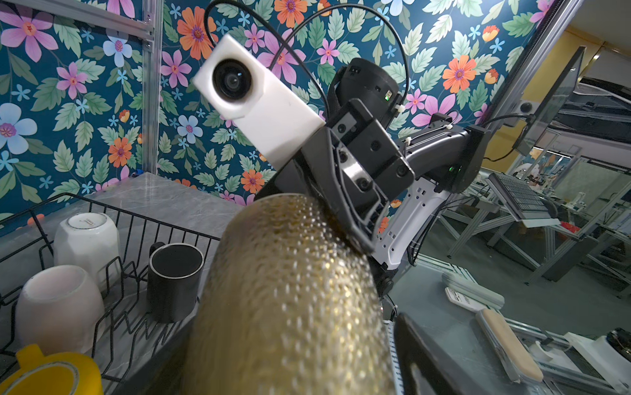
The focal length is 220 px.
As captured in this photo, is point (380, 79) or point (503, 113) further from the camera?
point (503, 113)

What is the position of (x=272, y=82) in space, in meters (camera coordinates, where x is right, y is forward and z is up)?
(-0.020, 0.141, 0.071)

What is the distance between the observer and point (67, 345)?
284 millimetres

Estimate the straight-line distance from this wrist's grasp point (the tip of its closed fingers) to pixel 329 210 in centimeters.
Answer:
4.8

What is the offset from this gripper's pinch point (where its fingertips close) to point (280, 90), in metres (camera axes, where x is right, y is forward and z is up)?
(-0.014, 0.052, 0.119)

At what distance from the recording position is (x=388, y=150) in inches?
6.20

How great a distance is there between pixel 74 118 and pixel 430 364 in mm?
763

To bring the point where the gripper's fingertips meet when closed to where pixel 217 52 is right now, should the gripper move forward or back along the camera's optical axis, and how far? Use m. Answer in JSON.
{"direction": "forward", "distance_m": 0.030}

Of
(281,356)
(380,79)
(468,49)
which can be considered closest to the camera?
(281,356)

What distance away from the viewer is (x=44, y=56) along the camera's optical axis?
0.426 meters

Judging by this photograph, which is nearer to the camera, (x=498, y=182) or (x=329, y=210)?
(x=329, y=210)

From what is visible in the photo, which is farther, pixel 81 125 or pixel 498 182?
pixel 498 182

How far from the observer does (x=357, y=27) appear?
592 millimetres

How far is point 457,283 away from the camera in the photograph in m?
0.724

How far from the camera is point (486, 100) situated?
0.637 metres

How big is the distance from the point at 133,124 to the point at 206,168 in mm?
241

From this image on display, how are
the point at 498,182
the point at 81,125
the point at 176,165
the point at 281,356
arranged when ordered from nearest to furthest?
the point at 281,356 → the point at 81,125 → the point at 498,182 → the point at 176,165

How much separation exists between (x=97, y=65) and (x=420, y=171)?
747mm

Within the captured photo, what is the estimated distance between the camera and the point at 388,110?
23.6 cm

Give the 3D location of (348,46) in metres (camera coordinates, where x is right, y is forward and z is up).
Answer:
(0.126, 0.611, 0.400)

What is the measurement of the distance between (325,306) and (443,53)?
0.772 metres

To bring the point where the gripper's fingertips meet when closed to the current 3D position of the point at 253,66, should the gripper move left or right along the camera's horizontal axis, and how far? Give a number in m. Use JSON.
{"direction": "left", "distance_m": 0.029}

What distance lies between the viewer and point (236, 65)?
0.130 meters

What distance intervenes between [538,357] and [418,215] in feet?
1.937

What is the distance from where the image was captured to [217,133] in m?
0.749

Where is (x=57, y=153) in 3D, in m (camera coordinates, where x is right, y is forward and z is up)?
(-0.560, 0.502, 0.100)
